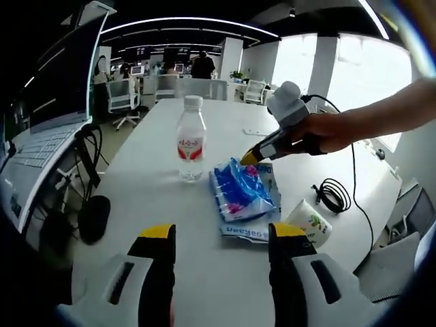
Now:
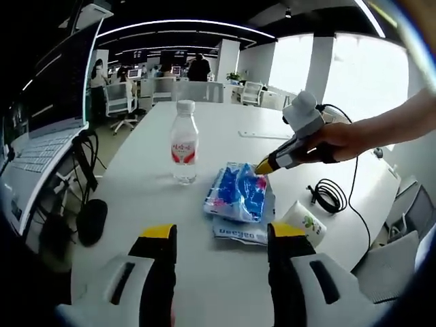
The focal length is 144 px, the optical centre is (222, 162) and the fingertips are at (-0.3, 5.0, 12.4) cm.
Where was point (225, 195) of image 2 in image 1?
[230, 193]
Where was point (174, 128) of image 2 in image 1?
[180, 124]
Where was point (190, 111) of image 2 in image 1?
[198, 106]
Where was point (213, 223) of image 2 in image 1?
[220, 221]
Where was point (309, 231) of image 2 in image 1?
[315, 230]
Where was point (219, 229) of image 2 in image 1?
[226, 227]
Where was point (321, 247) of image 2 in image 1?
[325, 247]
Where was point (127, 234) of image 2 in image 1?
[131, 232]
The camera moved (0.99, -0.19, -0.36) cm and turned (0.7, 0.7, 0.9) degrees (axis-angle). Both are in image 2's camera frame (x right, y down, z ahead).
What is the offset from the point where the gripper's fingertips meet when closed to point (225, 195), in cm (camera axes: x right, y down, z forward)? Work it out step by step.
Match in image 1: (230, 193)
Lens distortion: small
With the camera's turn undone = (230, 193) rotated by (-0.7, -0.7, -0.9) degrees = (229, 195)
Shift in x = 229 - 225 = 4 px, too small to triangulate
Depth by eye ≈ 26.5 cm
Right of the camera = (x - centre x) · depth / focal length = (225 - 222) · 26.5 / 144 = 0.6 cm
Down from the camera = (y - centre y) · depth / focal length = (195 - 162) · 26.5 / 144 = 6.1 cm
Offset = (right, down, depth) - fingertips = (0.6, 6.1, 26.5) - (-0.3, 5.0, 12.4) = (0.9, 1.1, 14.1) cm
Is that point where the fingertips would close? no
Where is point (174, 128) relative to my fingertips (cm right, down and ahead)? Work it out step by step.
Match in image 1: (180, 124)
Lens distortion: small
With the camera's turn undone = (180, 124) rotated by (-0.7, -0.7, -0.9) degrees = (178, 126)
Shift in x = 178 - 174 = 4 px, too small to triangulate
Depth by eye ≈ 23.7 cm
Right of the camera ≈ -8.4 cm
Down from the camera ≈ -6.0 cm
Offset = (right, down, depth) - fingertips = (-8.4, -6.0, 23.7) - (-0.3, 5.0, 12.4) = (-8.1, -11.0, 11.3) cm
Is that point where the fingertips would close? no
